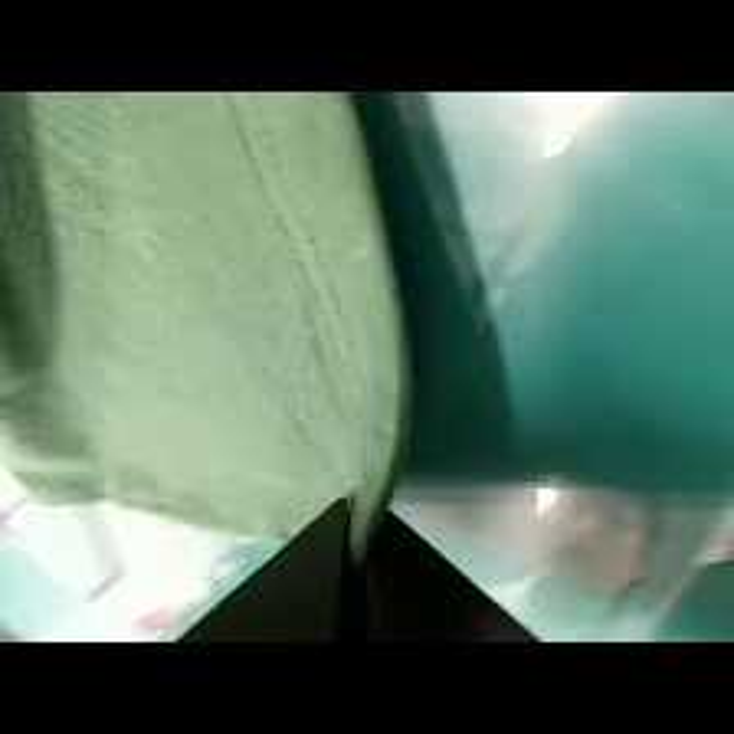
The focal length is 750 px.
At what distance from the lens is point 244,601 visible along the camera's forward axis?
0.380 ft

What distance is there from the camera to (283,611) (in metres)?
0.112
